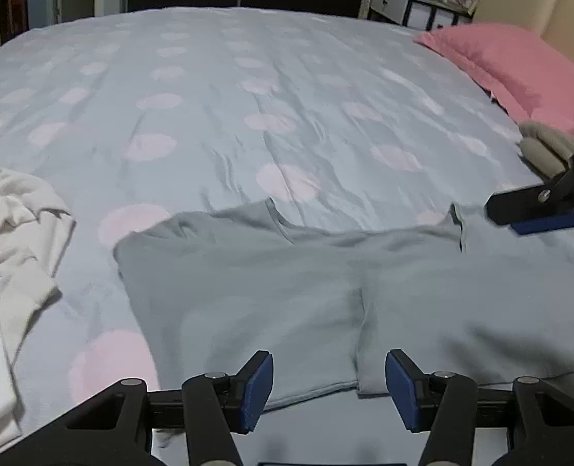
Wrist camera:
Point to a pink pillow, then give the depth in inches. column 525, row 75, 31.9 inches
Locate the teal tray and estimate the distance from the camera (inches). Can't see any teal tray
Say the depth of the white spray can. Can't see any white spray can
